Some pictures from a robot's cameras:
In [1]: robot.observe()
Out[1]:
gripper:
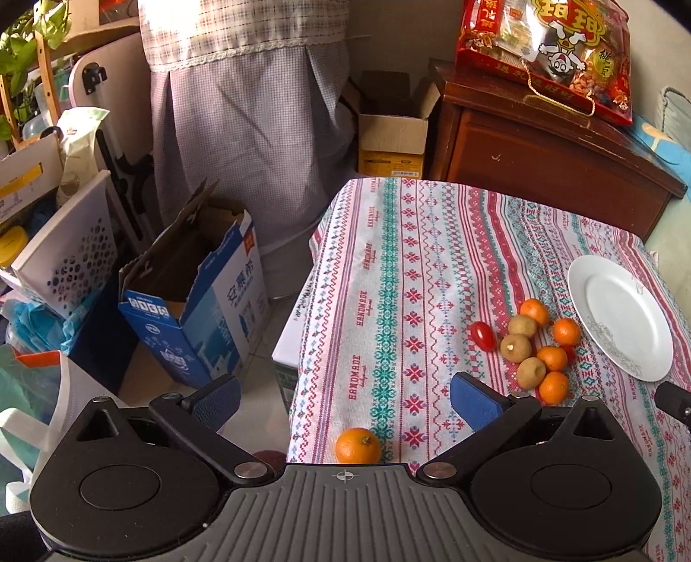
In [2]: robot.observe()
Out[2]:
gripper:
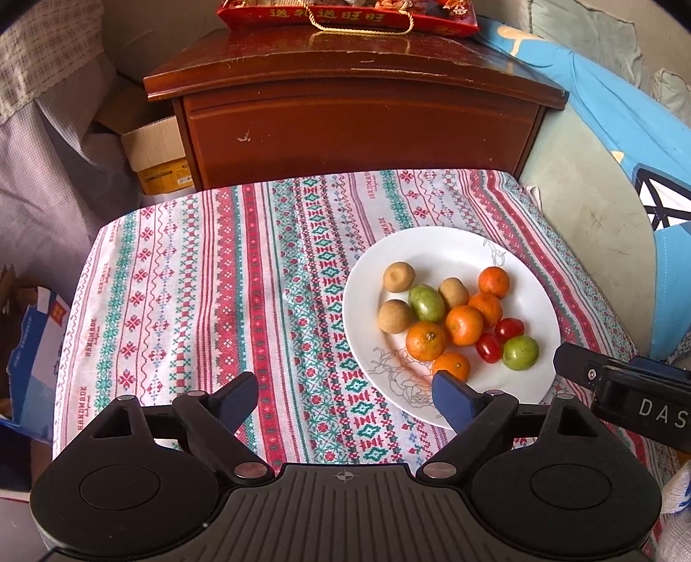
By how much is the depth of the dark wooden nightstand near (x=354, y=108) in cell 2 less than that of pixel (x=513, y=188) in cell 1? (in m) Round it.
0.13m
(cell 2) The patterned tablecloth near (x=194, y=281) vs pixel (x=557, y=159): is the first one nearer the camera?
yes
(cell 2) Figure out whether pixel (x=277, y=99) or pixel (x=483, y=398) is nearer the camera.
pixel (x=483, y=398)
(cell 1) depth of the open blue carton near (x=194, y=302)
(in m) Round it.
0.40m
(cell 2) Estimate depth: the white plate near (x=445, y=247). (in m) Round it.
0.31m
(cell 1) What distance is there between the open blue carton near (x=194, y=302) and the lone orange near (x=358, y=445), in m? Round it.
0.31m
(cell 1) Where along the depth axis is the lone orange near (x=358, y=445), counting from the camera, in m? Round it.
0.19m
